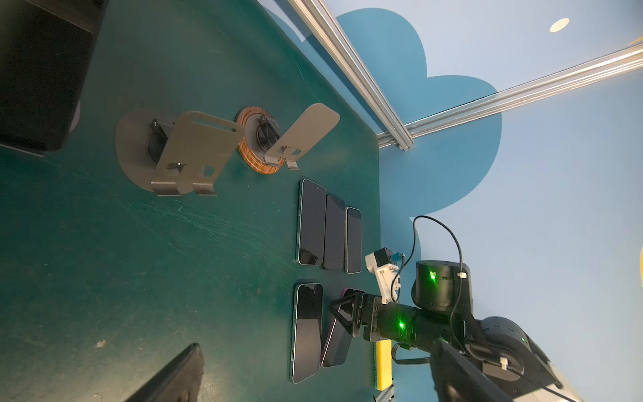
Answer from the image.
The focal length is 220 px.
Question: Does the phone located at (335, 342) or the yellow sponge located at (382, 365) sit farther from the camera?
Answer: yellow sponge

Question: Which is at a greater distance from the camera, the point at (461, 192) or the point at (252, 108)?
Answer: point at (461, 192)

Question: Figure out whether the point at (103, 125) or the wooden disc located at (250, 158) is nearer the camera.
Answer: point at (103, 125)

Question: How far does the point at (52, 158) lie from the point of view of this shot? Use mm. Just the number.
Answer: 176

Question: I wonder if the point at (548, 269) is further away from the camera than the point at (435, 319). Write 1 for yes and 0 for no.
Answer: 1

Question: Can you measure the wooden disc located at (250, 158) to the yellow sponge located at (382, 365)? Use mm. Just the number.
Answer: 572

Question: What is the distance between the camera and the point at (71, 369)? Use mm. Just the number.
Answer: 175

